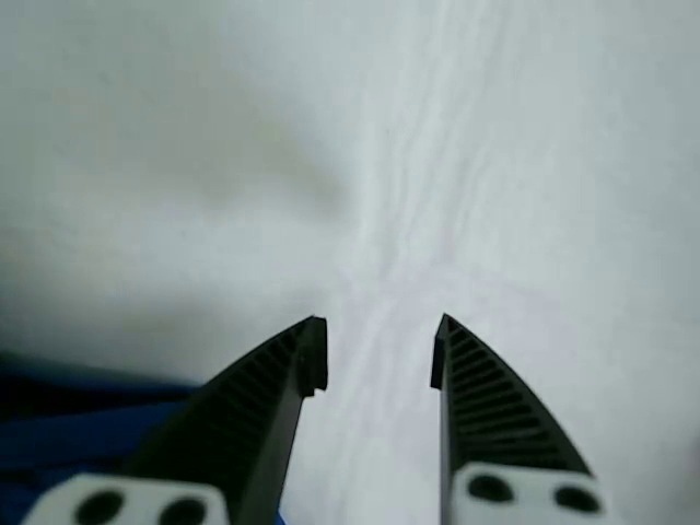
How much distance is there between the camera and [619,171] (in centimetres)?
15.0

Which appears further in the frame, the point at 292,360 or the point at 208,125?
the point at 208,125

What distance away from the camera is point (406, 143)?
147 millimetres

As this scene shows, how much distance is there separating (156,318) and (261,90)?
0.279 ft

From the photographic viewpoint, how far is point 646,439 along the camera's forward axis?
0.191 metres

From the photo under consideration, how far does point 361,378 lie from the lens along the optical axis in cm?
18.0

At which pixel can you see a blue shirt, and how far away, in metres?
[77,430], 0.162 metres

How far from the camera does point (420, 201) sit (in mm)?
154

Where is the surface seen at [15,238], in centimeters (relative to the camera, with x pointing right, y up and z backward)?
(-10.8, 0.7, -15.9)

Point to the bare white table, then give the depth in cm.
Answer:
(459, 164), 15.0 cm

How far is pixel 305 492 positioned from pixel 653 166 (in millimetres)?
173

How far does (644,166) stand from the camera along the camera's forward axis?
0.492ft

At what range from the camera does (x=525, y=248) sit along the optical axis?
160 millimetres

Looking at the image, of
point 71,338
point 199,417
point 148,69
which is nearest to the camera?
point 199,417

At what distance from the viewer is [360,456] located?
19.4 cm

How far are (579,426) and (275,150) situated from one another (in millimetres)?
151

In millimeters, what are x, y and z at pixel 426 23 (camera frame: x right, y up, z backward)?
(20, 65, -135)

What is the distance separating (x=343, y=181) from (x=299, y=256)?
0.029 metres

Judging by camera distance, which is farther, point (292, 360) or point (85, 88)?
point (85, 88)
